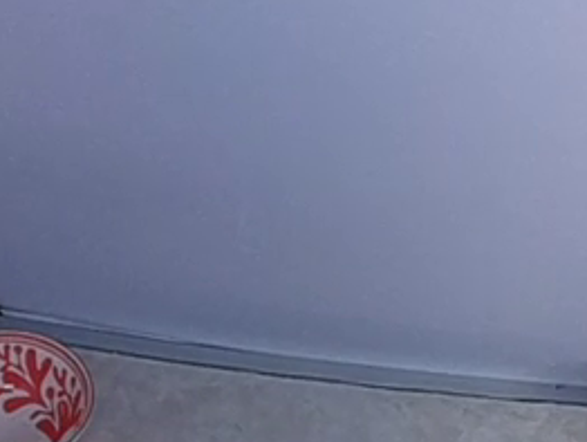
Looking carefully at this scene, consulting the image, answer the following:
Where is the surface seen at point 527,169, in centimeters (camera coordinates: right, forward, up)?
(16.1, 52.9, 3.6)

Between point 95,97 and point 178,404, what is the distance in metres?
0.221

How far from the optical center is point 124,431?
20.60 inches

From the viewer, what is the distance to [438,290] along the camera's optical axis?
1.931ft

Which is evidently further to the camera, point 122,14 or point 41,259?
point 41,259

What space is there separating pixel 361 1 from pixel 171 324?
0.292 meters

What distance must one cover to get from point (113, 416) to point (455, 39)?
341 millimetres

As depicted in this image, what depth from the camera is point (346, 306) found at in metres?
0.599

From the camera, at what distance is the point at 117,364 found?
0.575m

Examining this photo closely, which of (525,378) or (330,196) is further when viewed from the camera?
(525,378)

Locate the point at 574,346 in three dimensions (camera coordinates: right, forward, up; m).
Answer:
(0.232, 0.621, -0.104)

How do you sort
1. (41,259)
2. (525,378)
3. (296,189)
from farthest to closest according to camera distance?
1. (525,378)
2. (41,259)
3. (296,189)

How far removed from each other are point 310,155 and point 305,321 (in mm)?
146

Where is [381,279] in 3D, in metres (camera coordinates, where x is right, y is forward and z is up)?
(0.065, 0.584, -0.043)

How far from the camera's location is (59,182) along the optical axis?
0.541 m

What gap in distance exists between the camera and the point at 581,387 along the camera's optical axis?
0.632 meters

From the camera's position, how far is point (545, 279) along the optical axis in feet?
1.909

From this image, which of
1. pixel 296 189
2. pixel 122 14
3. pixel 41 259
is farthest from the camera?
pixel 41 259

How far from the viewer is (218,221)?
557 millimetres

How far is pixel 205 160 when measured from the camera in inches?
20.83

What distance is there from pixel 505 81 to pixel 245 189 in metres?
0.188

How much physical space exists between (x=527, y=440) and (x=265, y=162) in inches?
11.34

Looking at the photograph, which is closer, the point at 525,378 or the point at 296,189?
the point at 296,189
